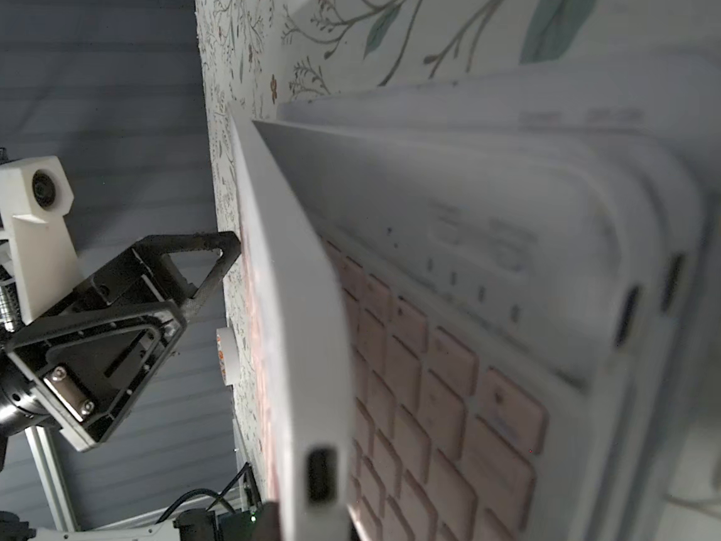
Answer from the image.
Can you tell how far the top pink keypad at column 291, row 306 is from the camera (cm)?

6.1 centimeters

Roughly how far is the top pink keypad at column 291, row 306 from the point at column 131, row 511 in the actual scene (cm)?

106.4 centimeters

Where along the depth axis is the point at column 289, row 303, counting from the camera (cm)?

6.1 centimeters

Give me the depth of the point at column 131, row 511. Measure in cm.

86.2 centimeters

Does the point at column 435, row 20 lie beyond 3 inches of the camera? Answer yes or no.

yes

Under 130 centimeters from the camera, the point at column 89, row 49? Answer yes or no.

yes

